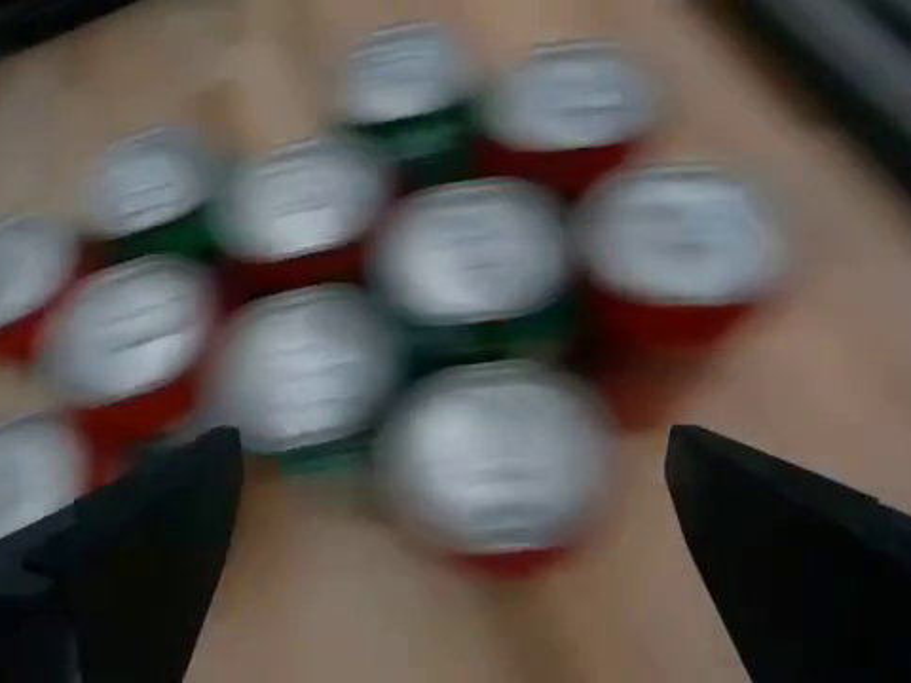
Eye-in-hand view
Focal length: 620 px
Question: For the green soda can @ 467,258, what's the left/right correction for the gripper, in inches?
Answer: right 0.6

Question: left or right of the gripper, the red can @ 18,266?
Answer: left

Question: How far does the TCP still need to travel forward to reach the level of the green soda can @ 467,258, in inches? Number only.
Answer: 4.0

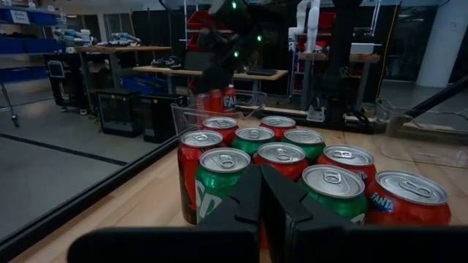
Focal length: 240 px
Question: For the red can @ 278,123, what's the left/right correction for the gripper, in inches?
Answer: right 2.2

Question: left or right of the gripper, the green soda can @ 304,138?
Answer: right

Question: How far does the TCP still need to travel forward to reach the level of the green soda can @ 304,138, in inches? Number only.
Answer: 7.8

